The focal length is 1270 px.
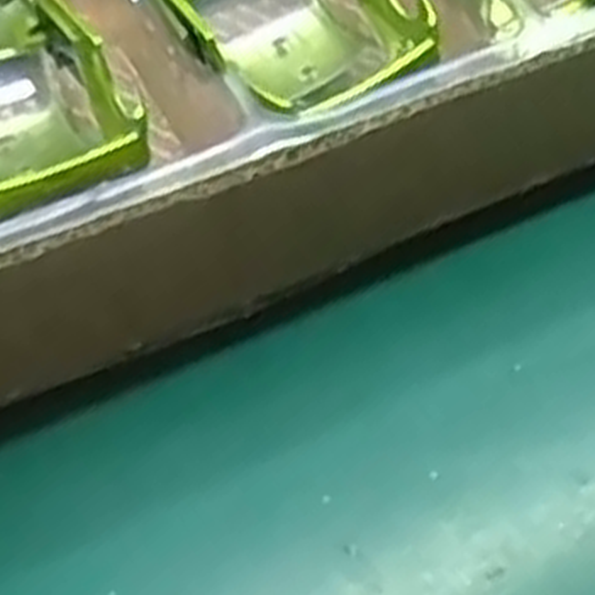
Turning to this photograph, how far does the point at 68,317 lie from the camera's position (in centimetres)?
30.0

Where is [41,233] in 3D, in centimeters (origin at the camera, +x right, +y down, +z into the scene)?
(-5.6, -1.4, 28.2)

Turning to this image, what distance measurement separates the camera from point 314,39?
1.230 feet

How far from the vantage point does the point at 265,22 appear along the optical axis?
0.39 metres

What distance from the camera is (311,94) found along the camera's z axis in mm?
364

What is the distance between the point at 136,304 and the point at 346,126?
6.6 cm

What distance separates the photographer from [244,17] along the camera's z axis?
39.0cm

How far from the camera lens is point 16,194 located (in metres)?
0.29

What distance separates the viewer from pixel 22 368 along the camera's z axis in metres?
0.30

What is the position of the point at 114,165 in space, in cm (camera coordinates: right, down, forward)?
(-4.2, -3.1, 29.6)

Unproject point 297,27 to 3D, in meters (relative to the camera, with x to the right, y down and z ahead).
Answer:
(0.000, -0.081, 0.379)

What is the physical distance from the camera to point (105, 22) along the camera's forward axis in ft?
1.26

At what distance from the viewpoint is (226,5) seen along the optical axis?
0.39 m
